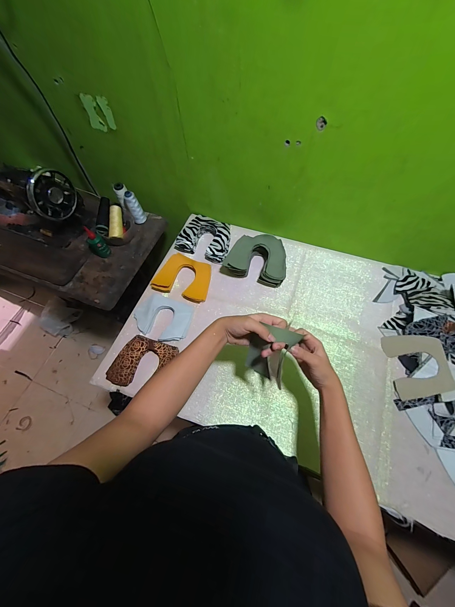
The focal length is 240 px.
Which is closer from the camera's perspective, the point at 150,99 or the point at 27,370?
the point at 150,99

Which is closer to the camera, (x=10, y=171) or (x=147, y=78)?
(x=147, y=78)

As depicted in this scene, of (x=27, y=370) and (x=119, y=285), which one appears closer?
(x=119, y=285)

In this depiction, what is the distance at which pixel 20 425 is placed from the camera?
4.220 feet

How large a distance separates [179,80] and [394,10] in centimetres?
39.2

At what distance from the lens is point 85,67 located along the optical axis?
1.894 ft

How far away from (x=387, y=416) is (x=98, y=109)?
1.071 meters

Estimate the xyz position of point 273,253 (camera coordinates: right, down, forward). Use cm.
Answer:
(13.0, -14.1, 67.0)

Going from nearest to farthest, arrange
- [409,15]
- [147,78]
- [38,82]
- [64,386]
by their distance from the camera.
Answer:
[409,15], [147,78], [38,82], [64,386]

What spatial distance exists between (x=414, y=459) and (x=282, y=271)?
0.511 metres

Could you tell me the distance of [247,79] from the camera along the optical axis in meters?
0.465

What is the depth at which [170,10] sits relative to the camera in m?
0.422

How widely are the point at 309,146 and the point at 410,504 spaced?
768 mm

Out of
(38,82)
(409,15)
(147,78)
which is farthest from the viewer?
(38,82)

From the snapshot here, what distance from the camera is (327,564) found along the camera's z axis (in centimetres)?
17.9

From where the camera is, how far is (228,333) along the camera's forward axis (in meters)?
0.423

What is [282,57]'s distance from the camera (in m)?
0.419

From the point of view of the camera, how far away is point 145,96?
58.3 cm

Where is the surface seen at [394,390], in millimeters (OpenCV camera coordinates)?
(397, 207, 559)

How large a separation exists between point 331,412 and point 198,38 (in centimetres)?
71.7

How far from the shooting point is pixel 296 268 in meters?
0.724

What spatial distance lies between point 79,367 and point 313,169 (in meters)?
1.522

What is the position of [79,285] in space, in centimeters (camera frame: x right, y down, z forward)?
(-46.4, -5.6, 74.1)
